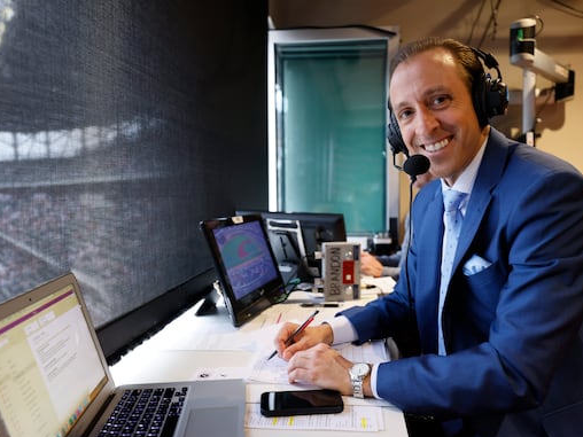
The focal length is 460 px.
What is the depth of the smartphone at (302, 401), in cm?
87.2
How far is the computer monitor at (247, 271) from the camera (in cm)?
151.4
